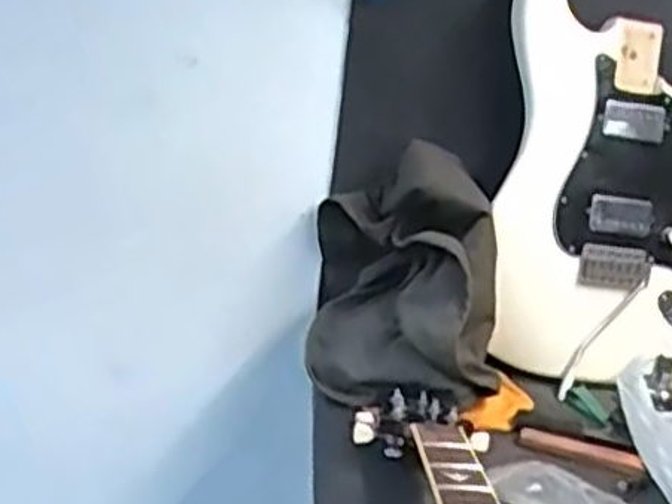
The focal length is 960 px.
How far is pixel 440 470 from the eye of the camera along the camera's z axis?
29.04 inches

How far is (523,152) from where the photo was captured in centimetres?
104.0

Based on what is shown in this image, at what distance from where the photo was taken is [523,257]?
1.02 meters

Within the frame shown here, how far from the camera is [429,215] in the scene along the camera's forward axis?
0.99 m

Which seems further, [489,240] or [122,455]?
[122,455]

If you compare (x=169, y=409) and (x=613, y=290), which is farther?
(x=169, y=409)

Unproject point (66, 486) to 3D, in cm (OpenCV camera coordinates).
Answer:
(-42.8, 37.2, 153.6)

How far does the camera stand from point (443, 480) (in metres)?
0.73

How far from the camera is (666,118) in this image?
1.05 metres

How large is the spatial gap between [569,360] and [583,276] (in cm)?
9.3

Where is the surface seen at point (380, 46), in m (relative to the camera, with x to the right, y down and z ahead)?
(0.050, -0.227, 1.062)

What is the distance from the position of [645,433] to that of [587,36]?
1.441 ft

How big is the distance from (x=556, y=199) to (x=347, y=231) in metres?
0.23

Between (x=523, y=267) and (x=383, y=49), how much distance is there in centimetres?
28.4

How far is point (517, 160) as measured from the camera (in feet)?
3.42

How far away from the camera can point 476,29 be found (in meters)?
1.06

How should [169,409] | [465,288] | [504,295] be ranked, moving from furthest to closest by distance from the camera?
[169,409] > [504,295] > [465,288]

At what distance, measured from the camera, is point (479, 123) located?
3.508 feet

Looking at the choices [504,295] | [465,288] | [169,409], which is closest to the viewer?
[465,288]

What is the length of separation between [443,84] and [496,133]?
8.1 cm

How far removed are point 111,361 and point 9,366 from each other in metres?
0.14

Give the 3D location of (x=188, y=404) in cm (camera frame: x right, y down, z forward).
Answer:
(-22.7, 23.5, 148.8)

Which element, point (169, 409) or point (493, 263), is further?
point (169, 409)
